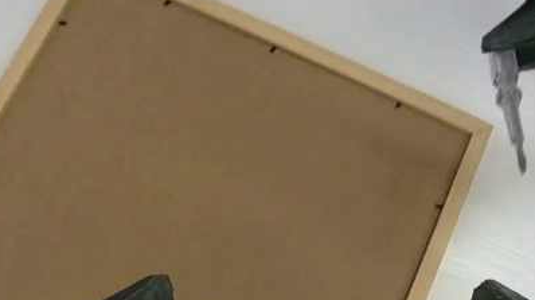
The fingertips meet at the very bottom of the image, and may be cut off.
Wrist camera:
How deep is the screwdriver relative to the fingertips, in the gripper's pointing direction?
Approx. 18.1 cm.
Test item: indicate whether the screwdriver is located left or right of the gripper.
For the screwdriver, it's right.
